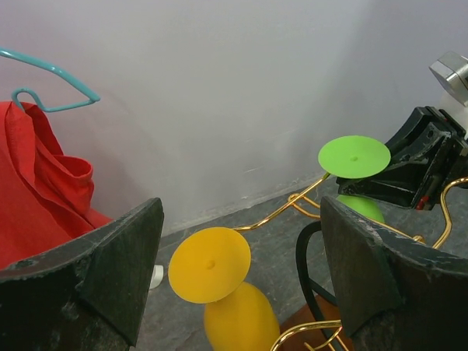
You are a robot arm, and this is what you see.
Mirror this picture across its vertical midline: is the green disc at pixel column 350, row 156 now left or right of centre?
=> left
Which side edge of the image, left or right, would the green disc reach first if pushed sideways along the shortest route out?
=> right
